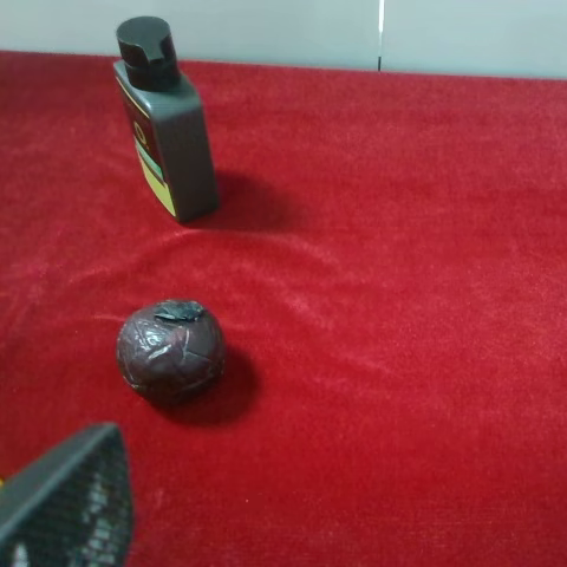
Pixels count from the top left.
[INFO] the fruit L-R distance from jaws: 0.11 m to the left
[INFO] the fruit along-axis offset from the gripper tips: 0.25 m
